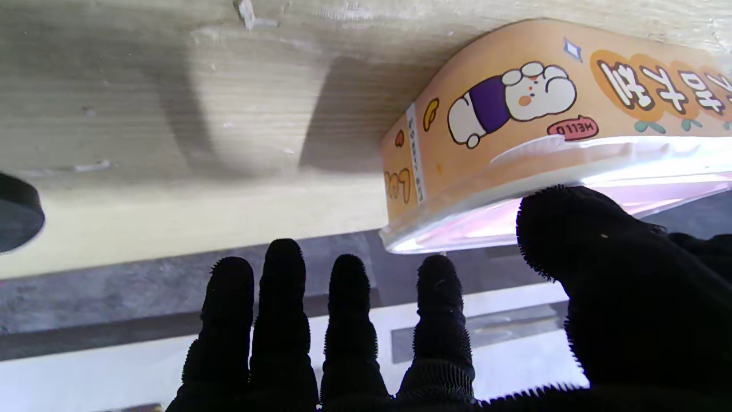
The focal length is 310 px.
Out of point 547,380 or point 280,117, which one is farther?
point 547,380

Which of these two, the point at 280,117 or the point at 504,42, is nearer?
the point at 504,42

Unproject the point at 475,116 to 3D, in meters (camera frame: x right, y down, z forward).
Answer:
(0.037, -0.028, 0.097)

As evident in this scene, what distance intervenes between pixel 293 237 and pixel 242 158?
0.228 metres

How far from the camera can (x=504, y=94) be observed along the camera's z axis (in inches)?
3.63

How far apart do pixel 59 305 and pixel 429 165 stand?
1.266 feet

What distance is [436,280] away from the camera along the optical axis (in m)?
0.130

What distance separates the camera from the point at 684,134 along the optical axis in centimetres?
8.9

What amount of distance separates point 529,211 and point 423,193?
0.039 metres

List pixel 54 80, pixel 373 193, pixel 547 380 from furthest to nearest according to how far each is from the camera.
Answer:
pixel 547 380, pixel 373 193, pixel 54 80

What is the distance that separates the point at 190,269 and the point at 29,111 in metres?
0.279

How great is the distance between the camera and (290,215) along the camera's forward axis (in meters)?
0.272

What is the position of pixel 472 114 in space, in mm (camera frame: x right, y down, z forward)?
(37, -29, 98)

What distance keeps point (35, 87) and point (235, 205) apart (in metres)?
0.138

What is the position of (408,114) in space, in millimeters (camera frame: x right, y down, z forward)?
(22, -39, 132)

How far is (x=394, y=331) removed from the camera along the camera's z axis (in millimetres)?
369

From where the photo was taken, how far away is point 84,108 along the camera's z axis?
3.90 inches

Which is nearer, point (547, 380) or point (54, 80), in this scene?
point (54, 80)

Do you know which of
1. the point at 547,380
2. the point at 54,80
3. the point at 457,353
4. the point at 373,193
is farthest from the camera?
the point at 547,380

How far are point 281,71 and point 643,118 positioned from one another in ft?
0.354

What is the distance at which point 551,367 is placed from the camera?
0.396 meters

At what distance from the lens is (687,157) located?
0.283 ft

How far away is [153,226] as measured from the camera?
0.233 m
